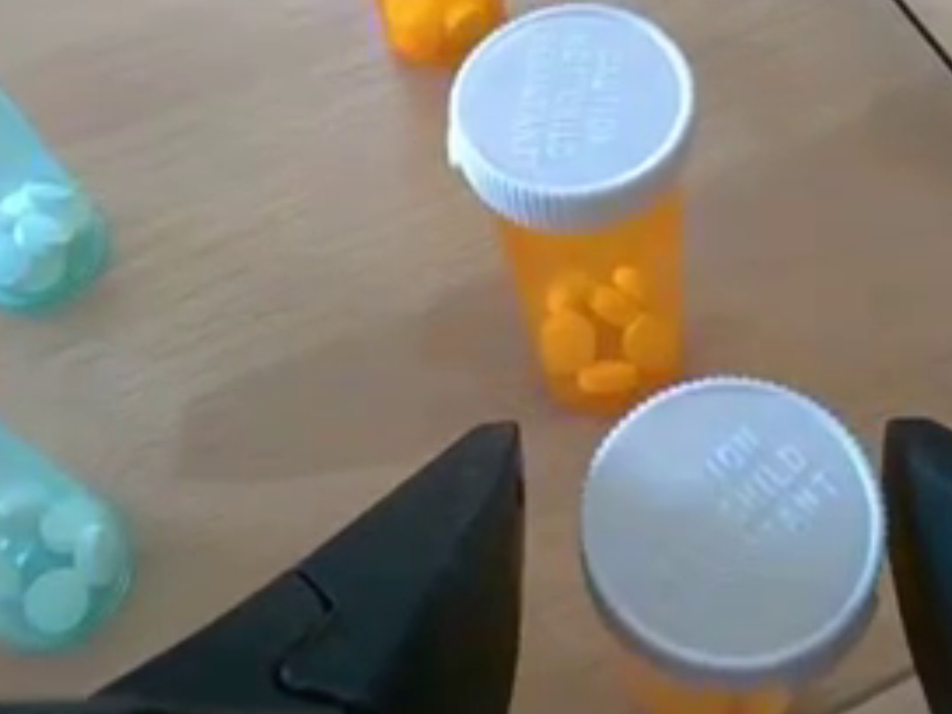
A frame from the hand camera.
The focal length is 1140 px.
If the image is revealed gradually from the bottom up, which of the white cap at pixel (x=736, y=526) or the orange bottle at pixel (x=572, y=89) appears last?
the orange bottle
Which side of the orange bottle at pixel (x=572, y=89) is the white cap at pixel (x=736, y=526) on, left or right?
right
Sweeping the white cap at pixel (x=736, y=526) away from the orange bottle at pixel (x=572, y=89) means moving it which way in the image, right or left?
right
